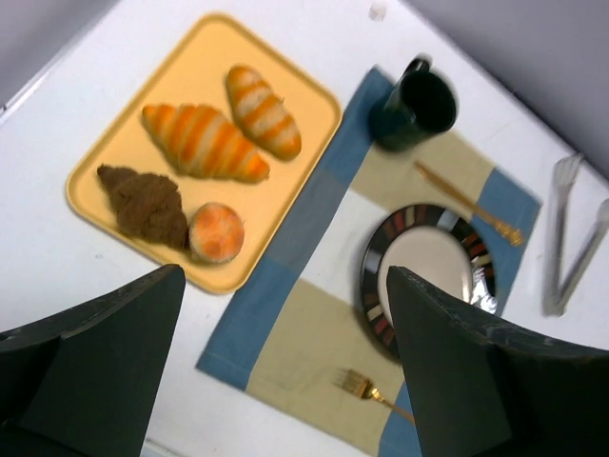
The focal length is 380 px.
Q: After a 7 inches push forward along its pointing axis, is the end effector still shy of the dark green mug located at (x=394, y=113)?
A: Yes.
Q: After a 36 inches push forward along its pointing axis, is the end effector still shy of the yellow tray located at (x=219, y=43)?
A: No.
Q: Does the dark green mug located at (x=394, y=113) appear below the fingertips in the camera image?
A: No.
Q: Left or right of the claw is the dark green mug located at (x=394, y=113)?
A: Right.
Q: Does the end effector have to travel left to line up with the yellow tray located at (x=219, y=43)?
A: Yes.
